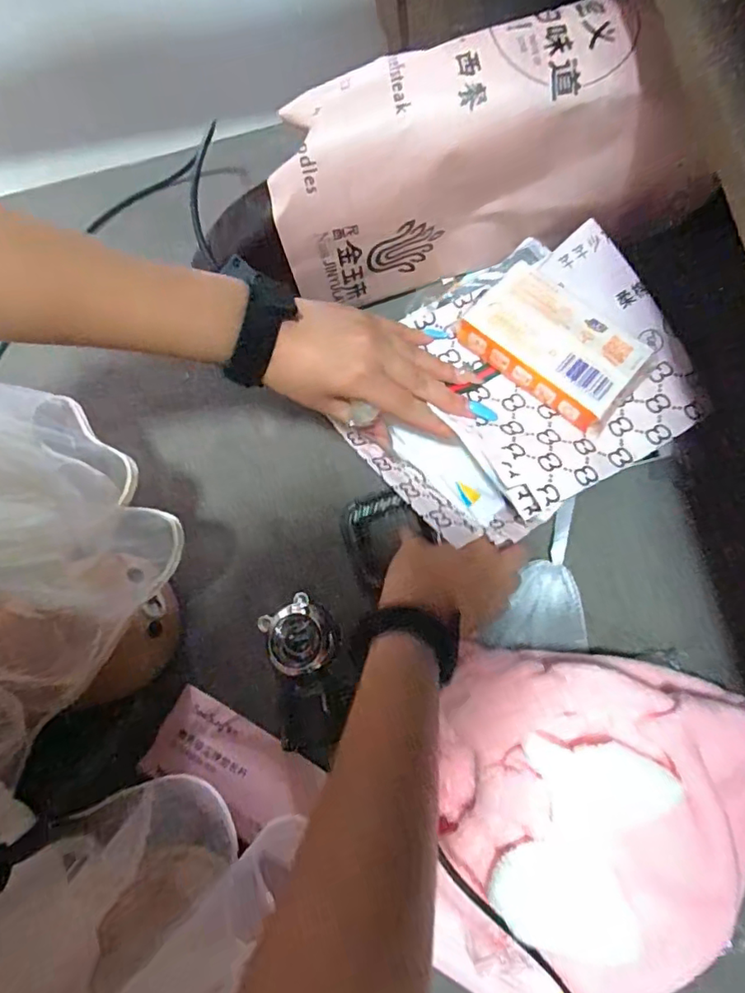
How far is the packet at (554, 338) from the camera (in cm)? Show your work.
Endpoints: (484, 294), (625, 393)
Actual span ≈ 11.6 cm
Apparent span = √((625 - 484)² + (393 - 294)²) = 172 px
Focal length ≈ 560 px
Depth = focal length × actual span / apparent span = 560 × 11.6 / 172 = 37.8 cm
